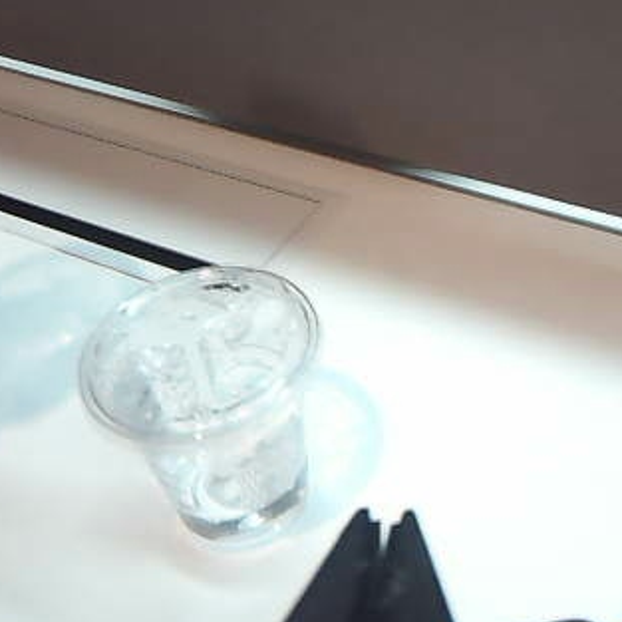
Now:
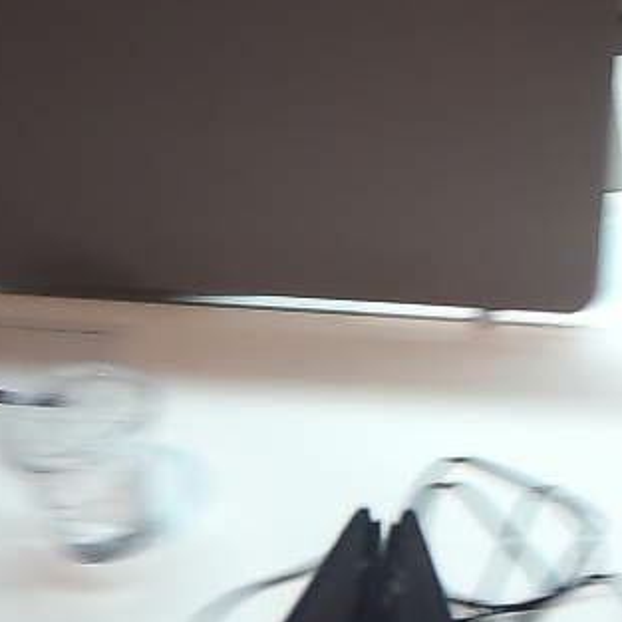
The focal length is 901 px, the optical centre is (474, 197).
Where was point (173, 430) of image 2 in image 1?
[365, 357]
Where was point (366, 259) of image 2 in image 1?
out of view
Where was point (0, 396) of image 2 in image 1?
[180, 260]
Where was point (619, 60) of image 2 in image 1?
out of view
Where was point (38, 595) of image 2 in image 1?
[145, 563]
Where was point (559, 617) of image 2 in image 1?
out of view
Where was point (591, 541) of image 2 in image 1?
out of view
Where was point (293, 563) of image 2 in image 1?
out of view
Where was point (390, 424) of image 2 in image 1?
out of view
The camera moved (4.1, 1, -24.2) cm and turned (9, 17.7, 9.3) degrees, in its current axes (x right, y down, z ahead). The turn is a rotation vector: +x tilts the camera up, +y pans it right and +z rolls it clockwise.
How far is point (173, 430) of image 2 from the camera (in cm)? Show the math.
In image 1: (365, 357)
Lens distortion: small
Corrected for the turn = (365, 357) rotated by (-9, -17.7, -9.3) degrees = (95, 573)
Shift in y = 573 - 430 = 143 px
Pixels from centre = 573 - 197 = 376 px
Depth = (focal length * move down - pixels from centre * move ahead) / shift = (901 * 1 - 376 * (-24.2)) / 143 = (901 - (-9099.2)) / 143 = 10000.2 / 143 = 69.9 cm
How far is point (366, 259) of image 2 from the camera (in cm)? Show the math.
In image 1: out of view, so can't triangulate
Estimated depth ≈ 76.5 cm
